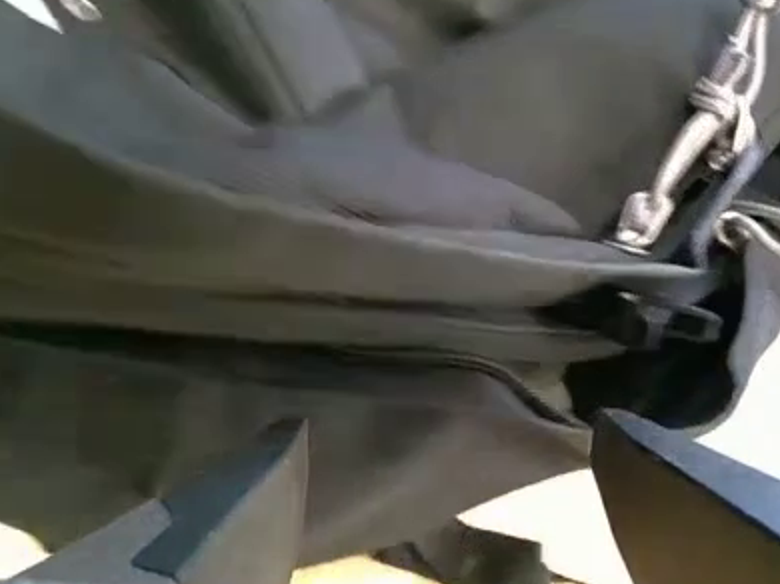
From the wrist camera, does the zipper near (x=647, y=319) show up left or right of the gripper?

Right

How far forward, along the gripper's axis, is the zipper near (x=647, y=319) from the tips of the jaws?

Roughly 2 inches

